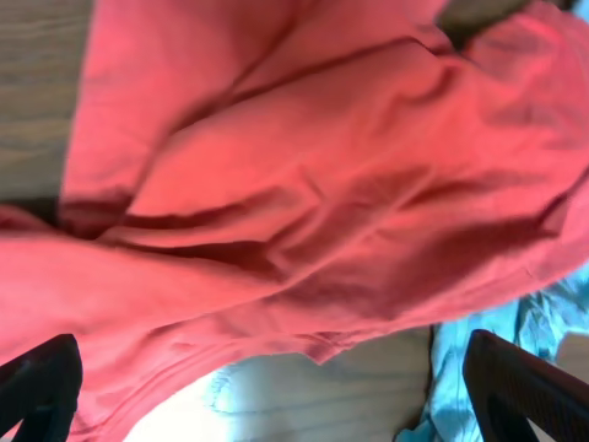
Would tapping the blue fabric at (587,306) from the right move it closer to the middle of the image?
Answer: yes
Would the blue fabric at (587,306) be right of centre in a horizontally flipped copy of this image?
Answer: no
